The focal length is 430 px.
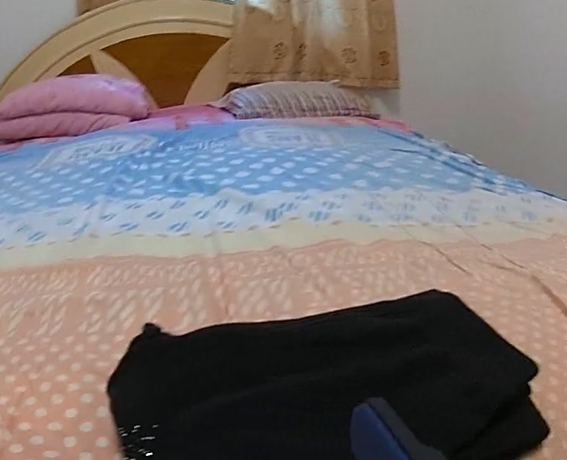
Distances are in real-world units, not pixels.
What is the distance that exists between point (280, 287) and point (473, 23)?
2206 millimetres

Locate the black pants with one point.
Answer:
[318,417]

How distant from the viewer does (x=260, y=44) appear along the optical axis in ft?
5.970

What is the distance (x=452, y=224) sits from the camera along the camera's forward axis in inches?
26.81

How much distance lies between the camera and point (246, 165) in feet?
3.050

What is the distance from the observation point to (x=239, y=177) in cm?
85.2

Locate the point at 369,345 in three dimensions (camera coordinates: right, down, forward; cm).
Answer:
(7.0, 8.7, 32.4)

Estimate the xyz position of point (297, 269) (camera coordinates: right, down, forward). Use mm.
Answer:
(17, 46, 504)

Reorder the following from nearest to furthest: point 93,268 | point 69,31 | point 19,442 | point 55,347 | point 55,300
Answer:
1. point 19,442
2. point 55,347
3. point 55,300
4. point 93,268
5. point 69,31

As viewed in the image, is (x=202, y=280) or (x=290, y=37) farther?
(x=290, y=37)

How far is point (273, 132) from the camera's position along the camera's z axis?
1.318 m

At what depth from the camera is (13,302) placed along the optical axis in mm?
404

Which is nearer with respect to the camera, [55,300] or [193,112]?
[55,300]

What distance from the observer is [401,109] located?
7.233 feet

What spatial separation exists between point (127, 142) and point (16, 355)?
947 mm

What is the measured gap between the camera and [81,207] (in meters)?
0.671

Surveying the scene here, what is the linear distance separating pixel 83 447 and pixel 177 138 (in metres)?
1.063

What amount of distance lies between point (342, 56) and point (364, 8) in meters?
0.293
